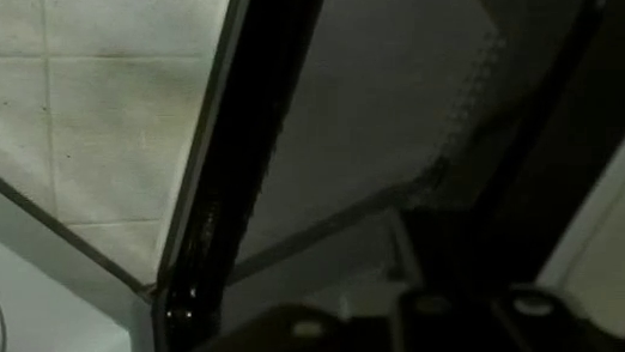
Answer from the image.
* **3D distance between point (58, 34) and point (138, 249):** 14.7 cm
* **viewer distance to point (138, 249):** 49.6 cm
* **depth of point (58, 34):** 39.6 cm
